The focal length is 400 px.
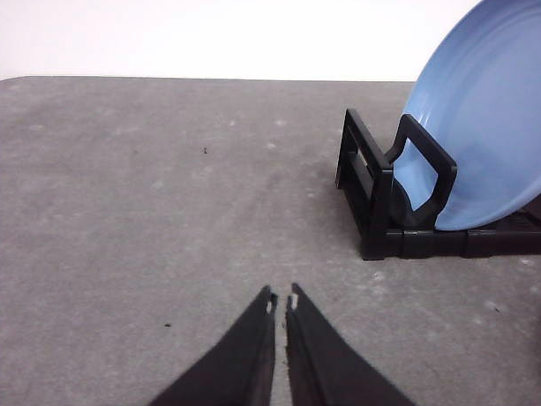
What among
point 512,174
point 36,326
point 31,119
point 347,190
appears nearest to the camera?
point 36,326

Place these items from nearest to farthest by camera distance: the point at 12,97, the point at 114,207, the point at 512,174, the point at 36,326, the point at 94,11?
1. the point at 36,326
2. the point at 512,174
3. the point at 114,207
4. the point at 12,97
5. the point at 94,11

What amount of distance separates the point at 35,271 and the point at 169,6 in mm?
501

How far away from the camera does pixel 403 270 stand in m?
0.304

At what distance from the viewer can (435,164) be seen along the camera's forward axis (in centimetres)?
30.4

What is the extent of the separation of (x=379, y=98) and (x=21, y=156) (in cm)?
50.2

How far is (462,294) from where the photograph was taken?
28.4 cm

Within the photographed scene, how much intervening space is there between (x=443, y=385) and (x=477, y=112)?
8.97 inches

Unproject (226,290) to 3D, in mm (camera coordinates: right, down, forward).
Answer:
(-31, 61, 281)

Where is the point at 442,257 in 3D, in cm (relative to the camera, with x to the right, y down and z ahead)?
(13.7, 4.3, 31.7)

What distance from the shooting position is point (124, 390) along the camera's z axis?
21.9cm

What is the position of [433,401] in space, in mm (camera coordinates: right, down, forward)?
(88, 107, 216)

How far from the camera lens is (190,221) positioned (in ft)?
1.146

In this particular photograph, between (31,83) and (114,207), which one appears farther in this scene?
(31,83)

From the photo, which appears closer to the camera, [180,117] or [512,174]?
[512,174]

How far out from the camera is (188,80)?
0.694 m

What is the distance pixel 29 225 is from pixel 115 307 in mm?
132

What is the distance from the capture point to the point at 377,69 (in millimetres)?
708

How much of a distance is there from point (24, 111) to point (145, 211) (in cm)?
32.0

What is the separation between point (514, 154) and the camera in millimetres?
287

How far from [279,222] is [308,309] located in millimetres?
244

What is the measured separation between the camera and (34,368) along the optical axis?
22.9cm
